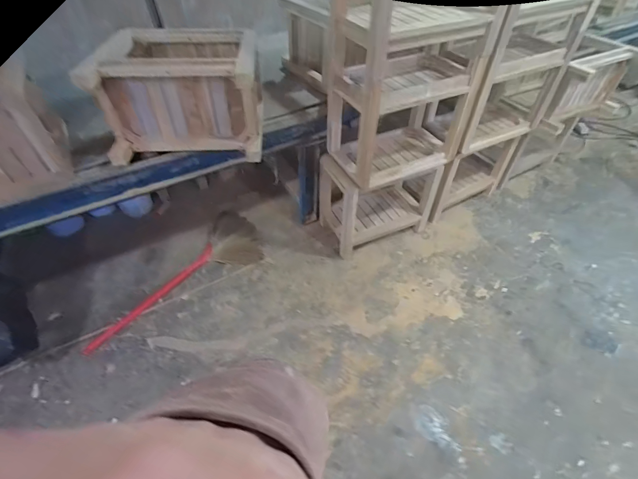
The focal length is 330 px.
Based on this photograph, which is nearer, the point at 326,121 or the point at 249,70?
the point at 249,70

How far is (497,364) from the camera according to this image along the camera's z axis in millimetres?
1346

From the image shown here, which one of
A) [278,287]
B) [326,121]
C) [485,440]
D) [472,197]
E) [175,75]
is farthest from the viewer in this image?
[472,197]

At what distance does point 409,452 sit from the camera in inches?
45.34

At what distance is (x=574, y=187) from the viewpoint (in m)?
2.098

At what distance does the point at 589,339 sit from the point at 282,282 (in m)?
1.393

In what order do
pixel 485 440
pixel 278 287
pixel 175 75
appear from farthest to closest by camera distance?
pixel 278 287 > pixel 485 440 > pixel 175 75

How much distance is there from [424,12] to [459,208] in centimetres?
116.4

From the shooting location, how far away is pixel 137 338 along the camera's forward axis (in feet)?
4.858

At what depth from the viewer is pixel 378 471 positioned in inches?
43.89

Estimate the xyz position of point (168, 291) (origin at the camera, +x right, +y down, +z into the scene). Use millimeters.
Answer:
(-733, 254, 1610)

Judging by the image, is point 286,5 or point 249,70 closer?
point 249,70

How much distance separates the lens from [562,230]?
1857 millimetres

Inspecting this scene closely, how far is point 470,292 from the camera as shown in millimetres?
1591

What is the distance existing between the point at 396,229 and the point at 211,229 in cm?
101.7

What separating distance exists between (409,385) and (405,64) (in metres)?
1.341

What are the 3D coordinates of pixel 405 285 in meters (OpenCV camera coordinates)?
(0.424, 0.225, 1.618)

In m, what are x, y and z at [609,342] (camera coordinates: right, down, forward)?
(1.246, 0.440, 1.412)

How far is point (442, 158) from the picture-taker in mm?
1512

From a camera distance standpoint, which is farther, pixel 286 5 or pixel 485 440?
pixel 286 5

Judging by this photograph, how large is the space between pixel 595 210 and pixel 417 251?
45.01 inches

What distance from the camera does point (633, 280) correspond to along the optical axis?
162.7 centimetres

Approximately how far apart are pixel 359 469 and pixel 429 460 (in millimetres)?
247
